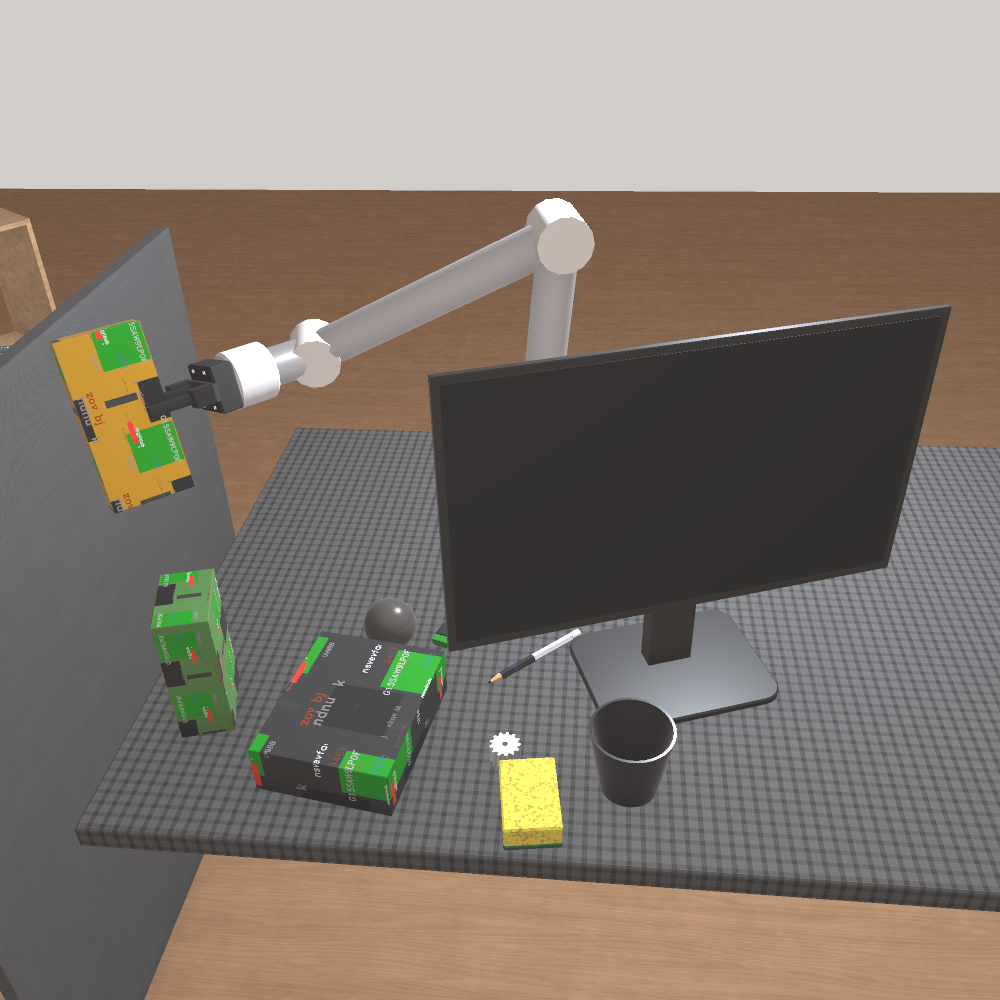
How far off is the point at x=733, y=656 from whoever took this picture? -> 1.20m
How far back from the lens is the box at x=119, y=414? -> 1.09m
How far is the point at x=365, y=263 from where the picture was taken? -> 4.37m
Measure the straight-line distance from the box at x=119, y=414 to the point at x=365, y=263. -> 3.43m
Check which of the point at x=374, y=764 and the point at x=422, y=603 is farther from the camera. -> The point at x=422, y=603
Estimate the true distance between the cup at x=632, y=741 and the point at x=733, y=656. -> 0.21m
